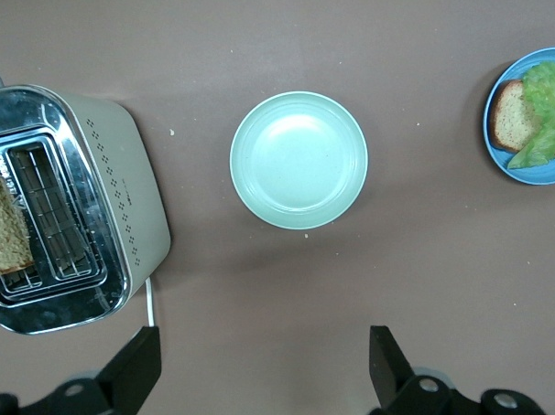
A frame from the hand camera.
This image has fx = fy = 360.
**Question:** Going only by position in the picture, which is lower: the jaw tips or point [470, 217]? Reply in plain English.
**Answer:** In the picture, the jaw tips appear lower than point [470, 217].

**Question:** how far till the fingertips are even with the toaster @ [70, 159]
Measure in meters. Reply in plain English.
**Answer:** The forward offset of the toaster @ [70, 159] from the gripper's fingertips along the approach axis is 0.184 m.

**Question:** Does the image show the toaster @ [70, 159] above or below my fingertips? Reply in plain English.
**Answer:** In the image, the toaster @ [70, 159] is above the fingertips.

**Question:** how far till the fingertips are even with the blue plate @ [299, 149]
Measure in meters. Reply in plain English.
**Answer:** The forward offset of the blue plate @ [299, 149] from the gripper's fingertips along the approach axis is 0.372 m.

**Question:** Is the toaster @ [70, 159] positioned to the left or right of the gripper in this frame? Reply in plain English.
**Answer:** The toaster @ [70, 159] lies to the gripper's left.

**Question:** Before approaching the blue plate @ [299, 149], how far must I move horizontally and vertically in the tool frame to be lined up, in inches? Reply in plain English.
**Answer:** Aligning the claw with the blue plate @ [299, 149] in the gripper's own frame takes 1.0 in to the right and 4.1 in up.

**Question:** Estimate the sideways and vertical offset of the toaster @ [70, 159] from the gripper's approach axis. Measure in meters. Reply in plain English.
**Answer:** To line the gripper up with the toaster @ [70, 159] in its own frame, it should move 0.200 m to the left and 0.085 m up.

